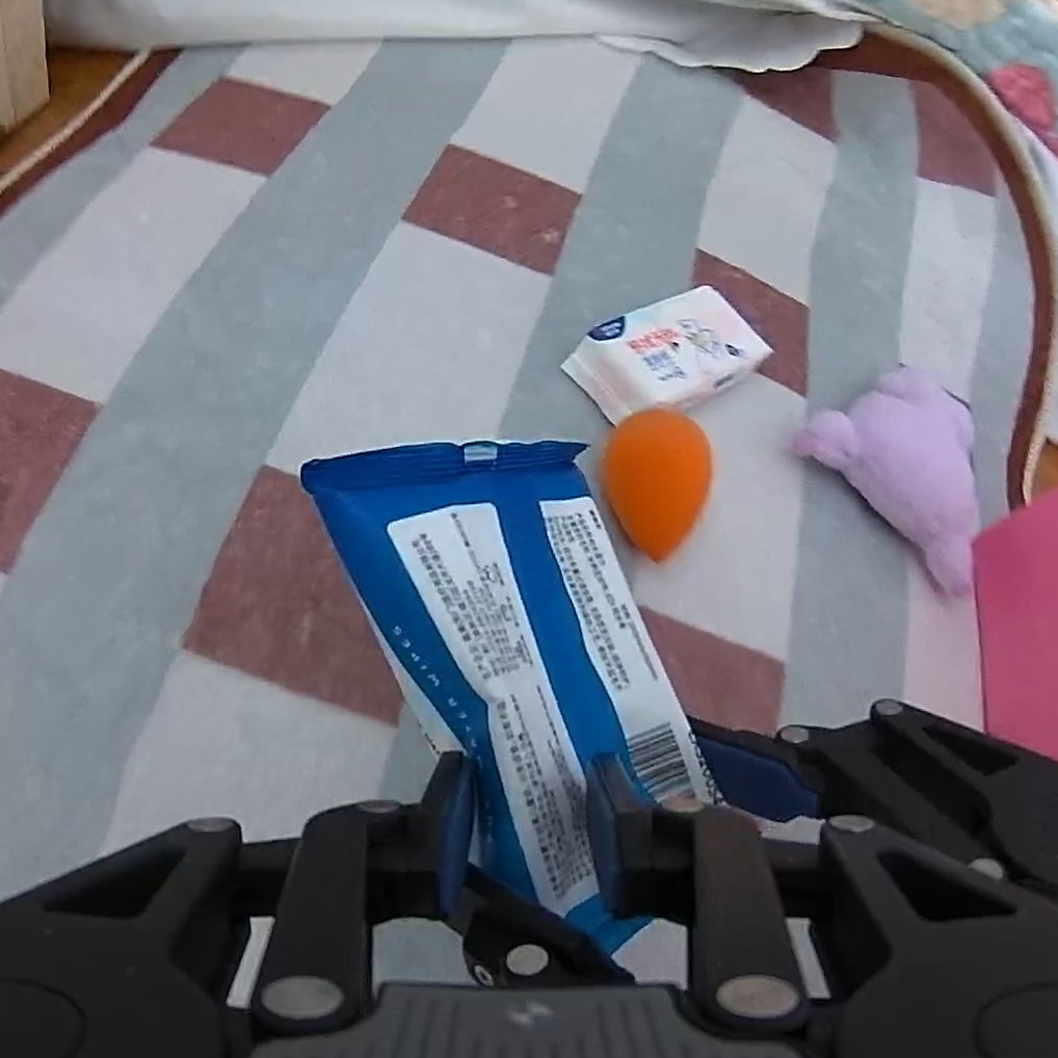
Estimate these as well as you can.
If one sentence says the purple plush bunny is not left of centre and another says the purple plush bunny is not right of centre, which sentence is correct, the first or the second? The first
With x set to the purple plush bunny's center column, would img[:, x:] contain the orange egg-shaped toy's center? No
